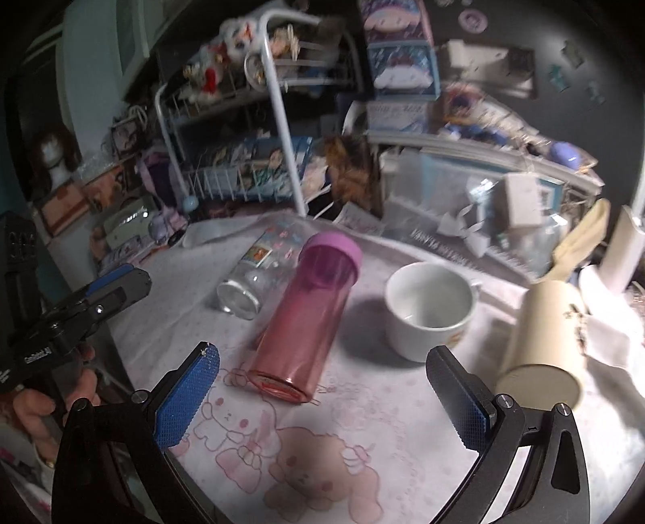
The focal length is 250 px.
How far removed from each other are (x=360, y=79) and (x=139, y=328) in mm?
598

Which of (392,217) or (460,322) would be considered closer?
(460,322)

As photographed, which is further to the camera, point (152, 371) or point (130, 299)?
point (152, 371)

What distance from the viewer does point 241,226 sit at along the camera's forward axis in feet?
1.340

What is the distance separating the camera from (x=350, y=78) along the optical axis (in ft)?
1.227

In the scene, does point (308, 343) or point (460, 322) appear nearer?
point (460, 322)

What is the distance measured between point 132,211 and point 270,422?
66.8 centimetres

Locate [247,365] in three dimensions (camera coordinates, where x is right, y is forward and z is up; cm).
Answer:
(-7.7, 23.8, -9.4)

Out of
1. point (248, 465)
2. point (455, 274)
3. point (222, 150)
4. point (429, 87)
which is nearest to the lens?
point (248, 465)

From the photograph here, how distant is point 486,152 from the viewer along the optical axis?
21.8cm

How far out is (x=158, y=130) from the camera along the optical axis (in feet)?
1.752

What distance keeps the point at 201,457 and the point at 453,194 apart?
1.260 feet

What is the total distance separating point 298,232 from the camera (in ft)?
1.113

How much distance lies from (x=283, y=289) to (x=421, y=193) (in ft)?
0.694

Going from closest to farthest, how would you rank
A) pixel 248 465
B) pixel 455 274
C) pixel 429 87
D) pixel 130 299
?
pixel 130 299, pixel 248 465, pixel 455 274, pixel 429 87

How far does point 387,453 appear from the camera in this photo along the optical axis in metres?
0.152

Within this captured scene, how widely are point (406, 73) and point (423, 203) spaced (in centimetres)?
18.3

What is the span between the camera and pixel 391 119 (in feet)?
0.945

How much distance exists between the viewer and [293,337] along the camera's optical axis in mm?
203

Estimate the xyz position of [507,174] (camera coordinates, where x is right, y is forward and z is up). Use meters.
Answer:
(0.200, 0.195, 0.108)

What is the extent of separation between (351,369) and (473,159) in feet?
0.893

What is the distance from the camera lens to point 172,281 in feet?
1.261

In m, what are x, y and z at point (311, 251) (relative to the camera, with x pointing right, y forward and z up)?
(-0.011, 0.270, 0.025)
